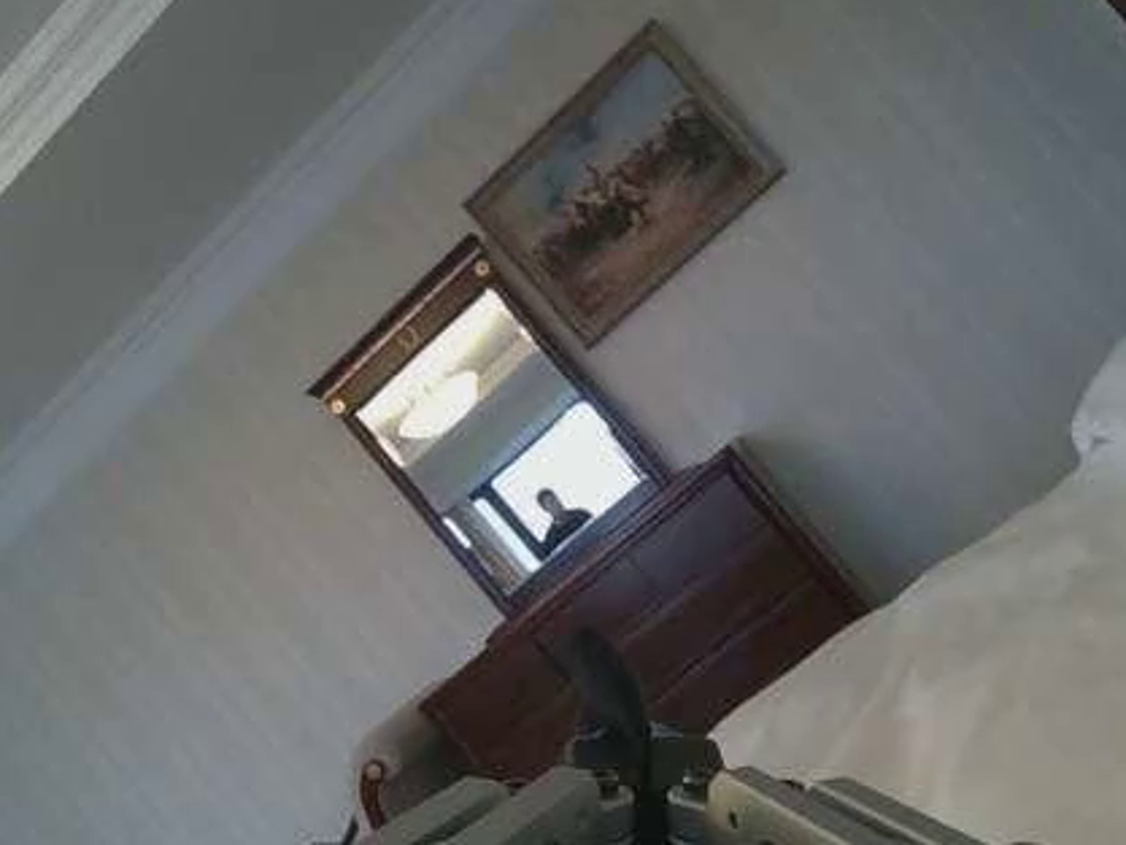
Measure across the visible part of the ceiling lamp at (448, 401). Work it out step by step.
Real span ≈ 30.0 cm
Edges: (404, 435), (477, 380)
Apparent span = √((477 - 404)² + (435 - 380)²) = 91 px
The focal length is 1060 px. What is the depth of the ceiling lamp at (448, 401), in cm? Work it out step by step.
Depth = focal length · real span / apparent span = 1060 · 30.0 / 91 = 349.5 cm
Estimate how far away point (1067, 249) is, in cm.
300.6
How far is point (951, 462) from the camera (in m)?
3.135
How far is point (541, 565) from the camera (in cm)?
338.2
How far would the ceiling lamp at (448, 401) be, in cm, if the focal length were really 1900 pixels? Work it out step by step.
Depth = focal length · real span / apparent span = 1900 · 30.0 / 91 = 626.4 cm
